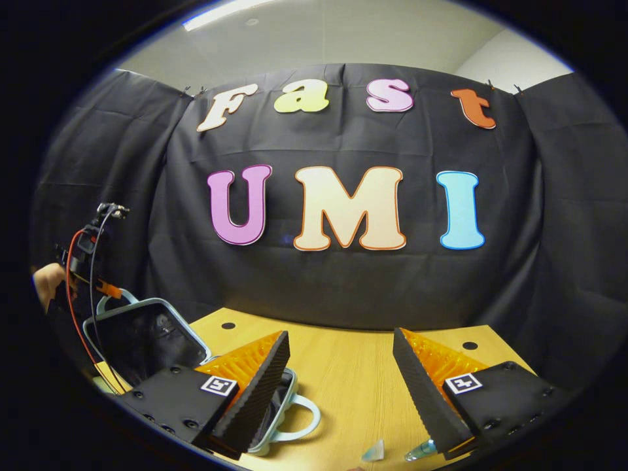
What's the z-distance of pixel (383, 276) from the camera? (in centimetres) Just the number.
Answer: 64
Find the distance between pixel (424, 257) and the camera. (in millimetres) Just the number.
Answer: 610
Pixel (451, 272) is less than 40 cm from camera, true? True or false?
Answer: False
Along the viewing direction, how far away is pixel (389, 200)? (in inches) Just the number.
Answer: 25
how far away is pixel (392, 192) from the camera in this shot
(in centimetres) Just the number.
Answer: 65
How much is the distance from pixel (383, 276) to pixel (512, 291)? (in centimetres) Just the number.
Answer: 60
